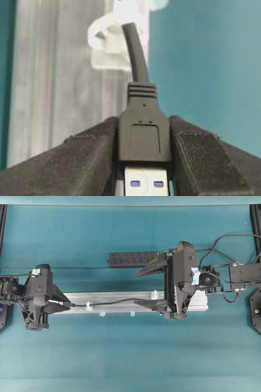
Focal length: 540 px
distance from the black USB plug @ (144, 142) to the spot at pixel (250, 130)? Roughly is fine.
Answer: 0.13 m.
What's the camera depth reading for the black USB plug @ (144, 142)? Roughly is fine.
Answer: 0.15 m.
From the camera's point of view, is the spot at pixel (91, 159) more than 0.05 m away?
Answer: Yes.
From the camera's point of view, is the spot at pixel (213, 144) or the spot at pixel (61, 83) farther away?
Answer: The spot at pixel (61, 83).
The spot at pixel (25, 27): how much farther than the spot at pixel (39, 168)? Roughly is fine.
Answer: 0.15 m.
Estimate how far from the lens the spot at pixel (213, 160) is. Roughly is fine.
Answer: 0.11 m.
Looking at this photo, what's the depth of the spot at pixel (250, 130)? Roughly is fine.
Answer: 0.26 m.
